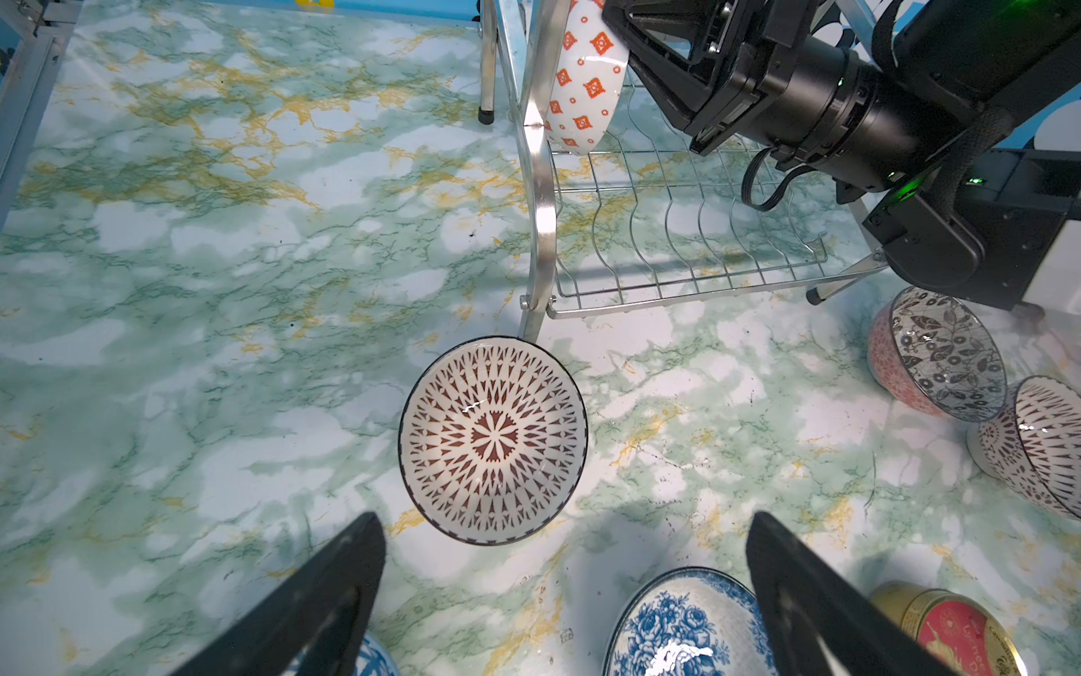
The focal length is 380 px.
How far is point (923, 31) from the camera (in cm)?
18.8
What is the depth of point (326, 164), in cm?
33.8
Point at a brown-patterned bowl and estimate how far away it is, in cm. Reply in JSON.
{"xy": [493, 440], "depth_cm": 27.5}
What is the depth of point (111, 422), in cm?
24.4
